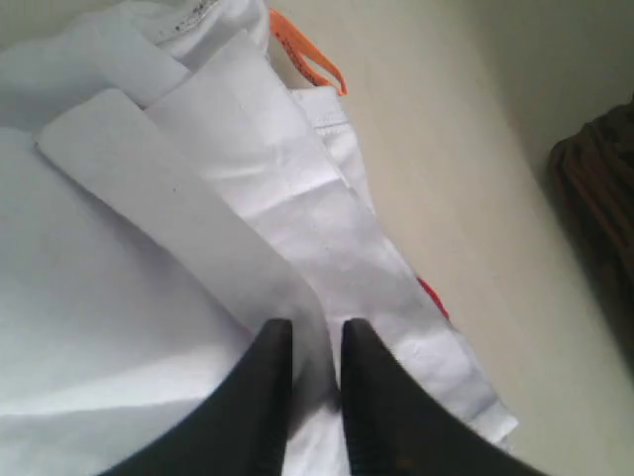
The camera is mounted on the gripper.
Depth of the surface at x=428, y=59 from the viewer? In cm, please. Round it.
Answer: Approximately 28 cm.
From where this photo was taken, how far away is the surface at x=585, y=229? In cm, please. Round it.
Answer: Approximately 24 cm.
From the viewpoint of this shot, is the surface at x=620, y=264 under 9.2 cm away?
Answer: No.
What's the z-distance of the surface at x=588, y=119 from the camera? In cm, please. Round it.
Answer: Approximately 29 cm.
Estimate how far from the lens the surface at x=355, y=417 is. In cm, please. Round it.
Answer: Approximately 10 cm.
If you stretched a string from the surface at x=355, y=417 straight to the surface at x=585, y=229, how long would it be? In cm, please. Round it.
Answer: Approximately 19 cm.
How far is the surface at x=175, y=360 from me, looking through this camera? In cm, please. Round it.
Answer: Approximately 14 cm.
